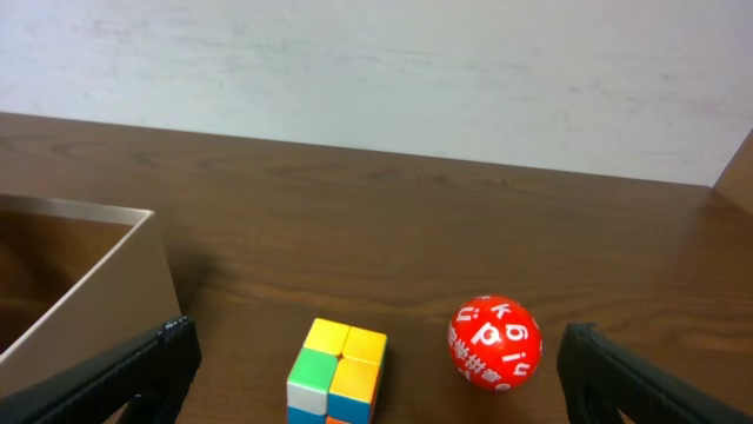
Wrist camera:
**Question:** If a tool sweeps the red lettered ball at (x=495, y=343) rightward in the camera image, does the red lettered ball at (x=495, y=343) get closer to the colour cube at (x=333, y=381)?
**Answer:** no

**Question:** If a tool must reach the colour cube at (x=333, y=381) from the side facing the red lettered ball at (x=495, y=343), is that right or left, from the camera's view?
**Answer:** right

